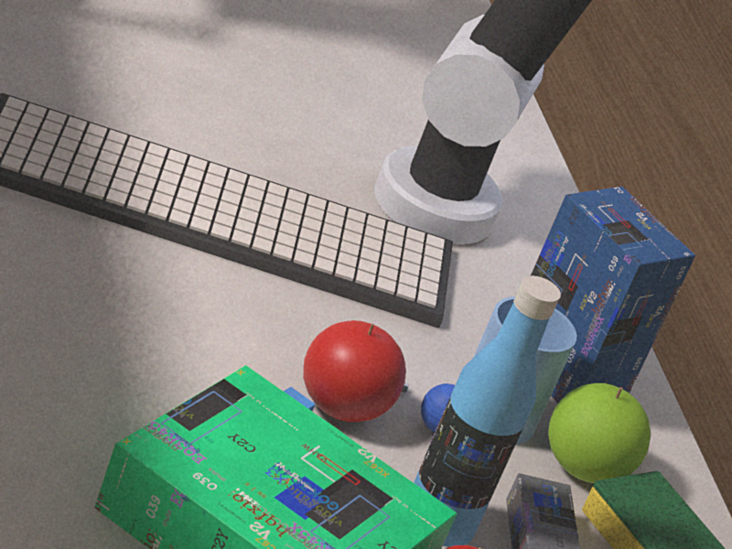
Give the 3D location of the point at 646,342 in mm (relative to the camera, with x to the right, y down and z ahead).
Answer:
(240, 58, 1958)

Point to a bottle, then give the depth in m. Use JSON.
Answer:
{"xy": [488, 413], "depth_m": 1.693}

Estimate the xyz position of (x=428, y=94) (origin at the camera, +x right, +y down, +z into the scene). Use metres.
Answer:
(0.056, -0.162, 2.055)

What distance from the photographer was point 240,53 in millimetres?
2294

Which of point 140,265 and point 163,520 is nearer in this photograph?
point 163,520

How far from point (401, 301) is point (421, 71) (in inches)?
17.86

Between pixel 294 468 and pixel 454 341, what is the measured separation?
1.156 feet

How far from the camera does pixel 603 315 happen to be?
191.2cm

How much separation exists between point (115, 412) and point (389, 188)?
449mm

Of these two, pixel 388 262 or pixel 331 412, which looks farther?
pixel 388 262

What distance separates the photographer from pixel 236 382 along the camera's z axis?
1.743m

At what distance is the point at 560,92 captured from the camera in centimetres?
409.9

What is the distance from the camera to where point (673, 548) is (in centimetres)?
179.9

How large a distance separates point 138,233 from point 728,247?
2.022 metres

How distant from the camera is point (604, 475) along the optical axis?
185.8cm

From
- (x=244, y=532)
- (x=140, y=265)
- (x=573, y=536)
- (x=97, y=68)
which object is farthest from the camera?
(x=97, y=68)

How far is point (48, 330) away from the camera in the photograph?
1829mm

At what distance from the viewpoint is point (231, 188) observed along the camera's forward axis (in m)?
2.052
